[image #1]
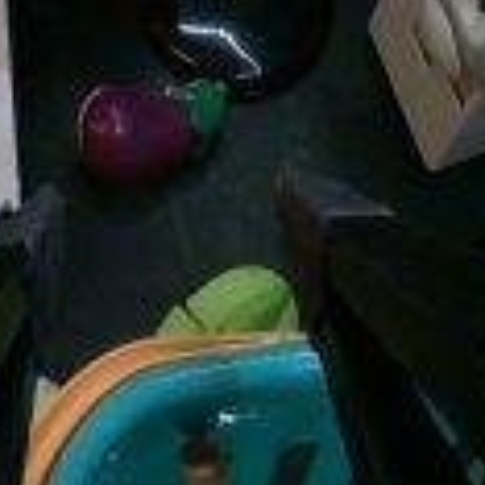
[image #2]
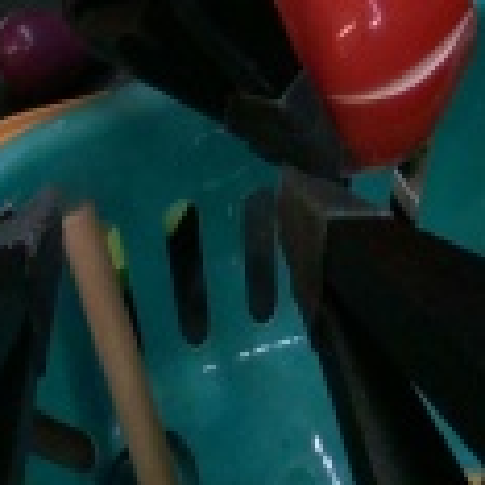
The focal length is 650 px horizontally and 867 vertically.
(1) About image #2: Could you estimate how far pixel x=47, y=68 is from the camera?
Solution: approx. 34.7 cm
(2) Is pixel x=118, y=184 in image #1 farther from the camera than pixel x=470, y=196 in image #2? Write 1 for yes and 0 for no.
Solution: 1
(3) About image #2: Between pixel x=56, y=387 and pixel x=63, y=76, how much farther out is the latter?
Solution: approx. 8.0 cm
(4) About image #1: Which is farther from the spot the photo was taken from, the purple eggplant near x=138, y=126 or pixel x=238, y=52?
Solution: pixel x=238, y=52
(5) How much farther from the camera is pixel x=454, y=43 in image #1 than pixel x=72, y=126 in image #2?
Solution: 6.6 cm
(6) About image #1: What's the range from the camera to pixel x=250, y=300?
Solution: approx. 33.3 cm
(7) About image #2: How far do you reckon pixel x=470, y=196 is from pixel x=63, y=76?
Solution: approx. 21.5 cm
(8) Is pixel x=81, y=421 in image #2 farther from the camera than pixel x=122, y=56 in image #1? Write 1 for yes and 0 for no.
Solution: 0
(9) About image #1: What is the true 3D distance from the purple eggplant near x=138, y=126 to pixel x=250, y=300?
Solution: approx. 8.5 cm
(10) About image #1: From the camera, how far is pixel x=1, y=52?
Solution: approx. 32.3 cm
